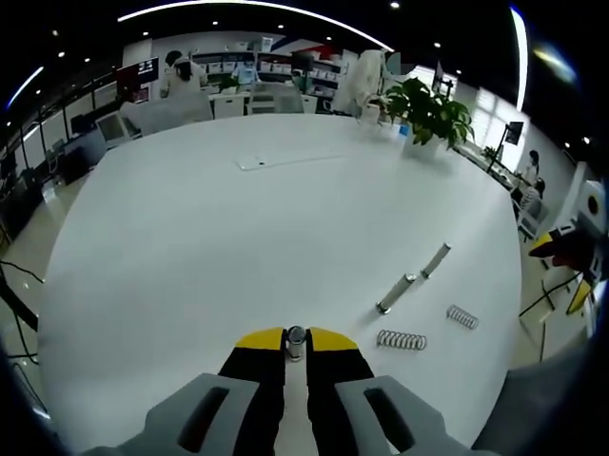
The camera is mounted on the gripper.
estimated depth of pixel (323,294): 0.200 metres.
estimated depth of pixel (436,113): 0.491 metres.
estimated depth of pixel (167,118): 0.746 metres.
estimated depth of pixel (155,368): 0.115 metres.
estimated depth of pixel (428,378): 0.132 metres.
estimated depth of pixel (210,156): 0.428 metres.
